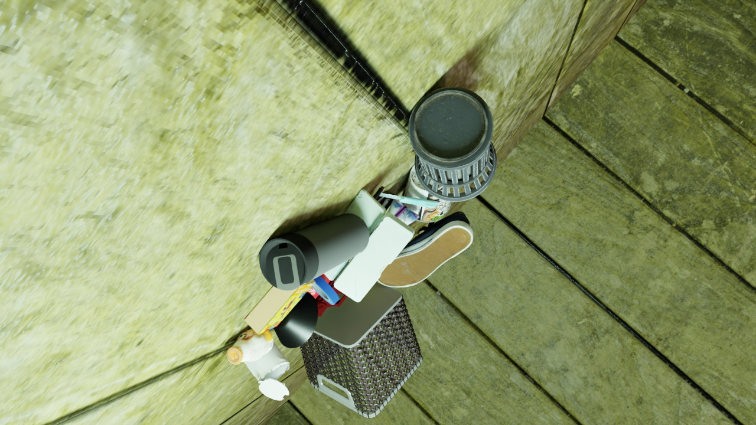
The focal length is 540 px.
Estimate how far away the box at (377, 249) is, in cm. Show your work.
Opposite edges: (392, 215), (334, 287)
Physical size across the line of sight ≈ 17.9 cm
Size in the image = √((392 − 334)² + (287 − 215)²) = 92 px
Depth = focal length × physical size / size in the image = 540 × 17.9 / 92 = 105.1 cm
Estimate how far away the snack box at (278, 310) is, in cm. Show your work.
Opposite edges: (308, 282), (261, 333)
Physical size across the line of sight ≈ 13.7 cm
Size in the image = √((308 − 261)² + (333 − 282)²) = 69 px
Depth = focal length × physical size / size in the image = 540 × 13.7 / 69 = 107.2 cm
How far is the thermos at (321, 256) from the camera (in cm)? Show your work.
Opposite edges: (262, 271), (369, 233)
Physical size across the line of sight ≈ 19.2 cm
Size in the image = √((369 − 262)² + (271 − 233)²) = 114 px
Depth = focal length × physical size / size in the image = 540 × 19.2 / 114 = 90.9 cm
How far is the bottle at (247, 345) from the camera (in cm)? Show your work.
Opposite edges: (226, 356), (272, 336)
Physical size across the line of sight ≈ 10.1 cm
Size in the image = √((272 − 226)² + (356 − 336)²) = 50 px
Depth = focal length × physical size / size in the image = 540 × 10.1 / 50 = 109.1 cm
